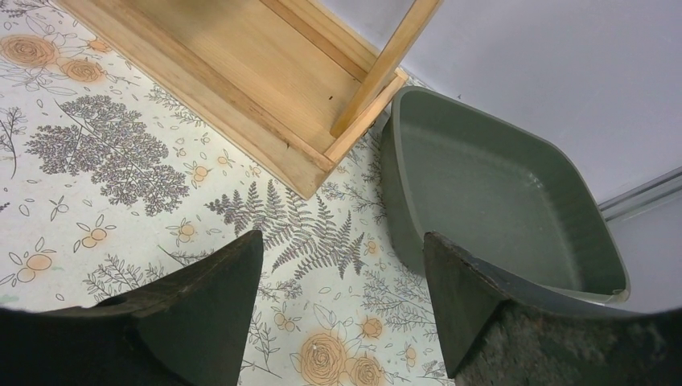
Q1. Which has the larger depth value, the surface at (213,331) or the surface at (646,298)?
A1. The surface at (646,298).

Q2. Tell me: the surface at (158,183) or the surface at (433,60), which is nearer the camera?
A2. The surface at (158,183).

Q3. depth from camera for the surface at (362,18)
A3. 576 mm.

Q4. distance from camera to the surface at (435,28)?
A4. 561 mm.

Q5. Is the surface at (204,99) nearer than 140 mm to the camera or not?
A5. No.

Q6. In the actual world, the surface at (362,18) is how far from the surface at (213,331)?
A6. 589 mm.

Q7. Not the pixel distance, the real one: how far is the surface at (435,28) from the surface at (646,298)?
A7. 535 mm.

Q8. What's the straight distance from the surface at (433,60) over to the surface at (204,99)?
A8. 420 mm.

